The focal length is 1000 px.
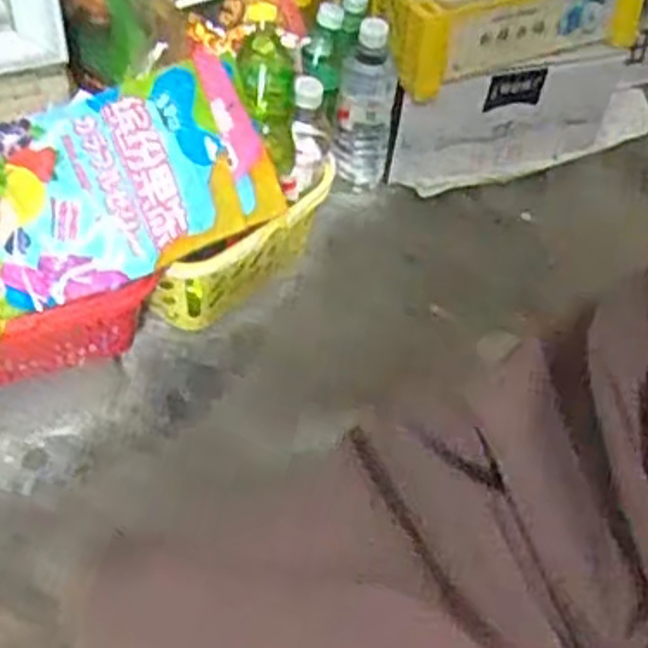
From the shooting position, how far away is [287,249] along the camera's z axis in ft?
3.422

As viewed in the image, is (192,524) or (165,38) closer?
(165,38)

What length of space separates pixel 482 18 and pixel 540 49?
4.29 inches

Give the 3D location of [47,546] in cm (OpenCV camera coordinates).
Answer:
(-25.1, 20.2, 90.6)

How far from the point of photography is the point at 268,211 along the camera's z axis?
0.812m

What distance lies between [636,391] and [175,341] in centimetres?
80.4

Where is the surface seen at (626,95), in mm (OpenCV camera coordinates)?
(379, -286, 1260)

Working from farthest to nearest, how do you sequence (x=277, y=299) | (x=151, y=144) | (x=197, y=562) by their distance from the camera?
(x=277, y=299) > (x=197, y=562) > (x=151, y=144)

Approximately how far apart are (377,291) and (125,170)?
1.206 ft

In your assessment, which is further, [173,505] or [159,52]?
[173,505]

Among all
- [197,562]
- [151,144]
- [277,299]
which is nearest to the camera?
[151,144]

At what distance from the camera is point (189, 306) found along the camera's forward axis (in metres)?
1.015

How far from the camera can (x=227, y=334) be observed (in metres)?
1.069

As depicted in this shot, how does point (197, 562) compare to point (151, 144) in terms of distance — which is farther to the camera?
point (197, 562)

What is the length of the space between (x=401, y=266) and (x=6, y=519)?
481mm

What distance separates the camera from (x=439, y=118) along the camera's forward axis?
1105 mm

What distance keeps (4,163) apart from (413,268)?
0.467m

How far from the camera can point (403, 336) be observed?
1.121 metres

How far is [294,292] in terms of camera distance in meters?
1.076

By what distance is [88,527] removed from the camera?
930mm

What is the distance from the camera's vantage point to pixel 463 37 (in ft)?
3.339

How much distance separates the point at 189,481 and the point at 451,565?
0.703 metres

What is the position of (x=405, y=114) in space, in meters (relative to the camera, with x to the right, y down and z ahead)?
(0.089, -0.230, 1.101)
